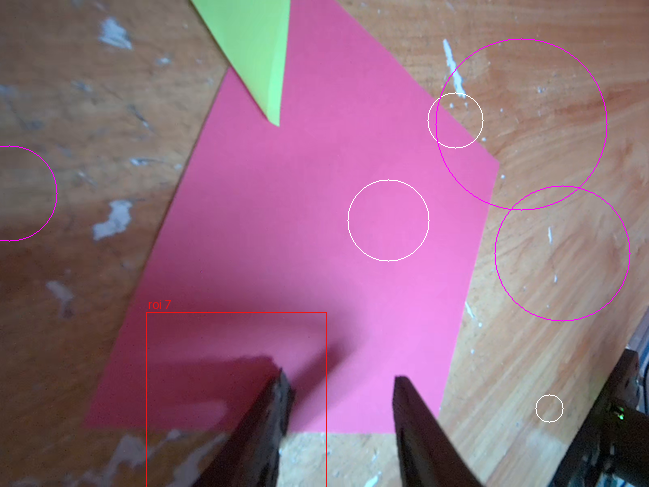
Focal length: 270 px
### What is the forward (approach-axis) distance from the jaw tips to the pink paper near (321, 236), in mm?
28

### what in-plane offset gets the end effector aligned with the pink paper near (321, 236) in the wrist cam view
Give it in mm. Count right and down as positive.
[-4, -43]

